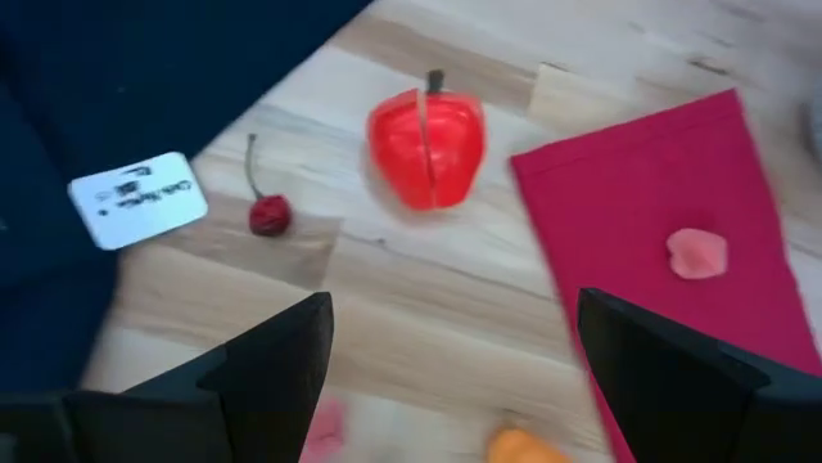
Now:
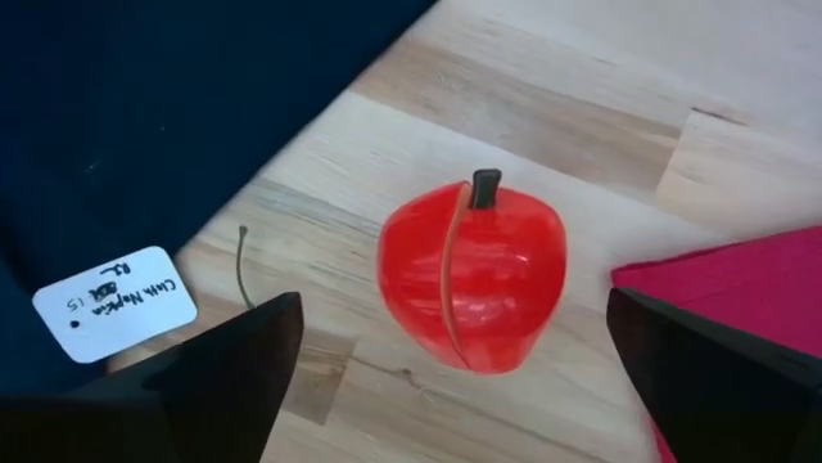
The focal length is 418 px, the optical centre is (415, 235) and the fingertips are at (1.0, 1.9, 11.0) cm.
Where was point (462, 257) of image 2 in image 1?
[428, 122]
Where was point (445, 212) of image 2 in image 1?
[413, 100]
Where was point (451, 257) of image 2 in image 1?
[421, 121]
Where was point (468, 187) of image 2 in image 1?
[421, 88]
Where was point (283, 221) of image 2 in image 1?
[280, 135]
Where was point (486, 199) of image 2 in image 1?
[437, 92]
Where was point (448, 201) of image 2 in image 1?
[413, 96]
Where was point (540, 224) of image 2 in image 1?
[469, 106]
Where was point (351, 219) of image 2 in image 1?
[333, 131]
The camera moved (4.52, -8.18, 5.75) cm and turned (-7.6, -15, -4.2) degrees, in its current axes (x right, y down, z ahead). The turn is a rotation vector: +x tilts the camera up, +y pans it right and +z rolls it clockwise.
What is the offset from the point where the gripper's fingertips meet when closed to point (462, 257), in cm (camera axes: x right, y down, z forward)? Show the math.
Match in image 1: (428, 122)
Lens distortion: small
With the camera's turn undone = (428, 122) rotated by (7.6, 15, 4.2) degrees = (556, 58)
Parallax in y = 58 - 257 = -199 px
Pixels from centre = 58 - 235 = -177 px
Depth = (focal length × move down - pixels from centre × move ahead) / parallax = (418 × (-8.18) - (-177) × 5.75) / (-199) = (-3419.24 - (-1017.75)) / (-199) = -2401.49 / (-199) = 12.1 cm
Right of the camera = (x - centre x) × depth / focal length = (462 - 415) × 12.1 / 418 = 1.4 cm
Down from the camera = (y - centre y) × depth / focal length = (257 - 235) × 12.1 / 418 = 0.6 cm
Offset = (right, down, depth) - fingertips = (1.4, 0.6, 12.1) - (1.0, 1.9, 11.0) = (0.4, -1.3, 1.1) cm
Between the fingers? no
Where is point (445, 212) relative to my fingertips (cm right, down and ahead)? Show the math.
Match in image 1: (413, 100)
Lens distortion: small
With the camera's turn undone = (413, 100) rotated by (7.6, 15, 4.2) degrees = (541, 33)
Parallax in y = 33 - 212 = -179 px
Pixels from centre = 33 - 235 = -202 px
Depth = (focal length × move down - pixels from centre × move ahead) / parallax = (418 × (-8.18) - (-202) × 5.75) / (-179) = (-3419.24 - (-1161.5)) / (-179) = -2257.74 / (-179) = 12.6 cm
Right of the camera = (x - centre x) × depth / focal length = (445 - 415) × 12.6 / 418 = 0.9 cm
Down from the camera = (y - centre y) × depth / focal length = (212 - 235) × 12.6 / 418 = -0.7 cm
Offset = (right, down, depth) - fingertips = (0.9, -0.7, 12.6) - (1.0, 1.9, 11.0) = (-0.1, -2.6, 1.6) cm
Between the fingers? no
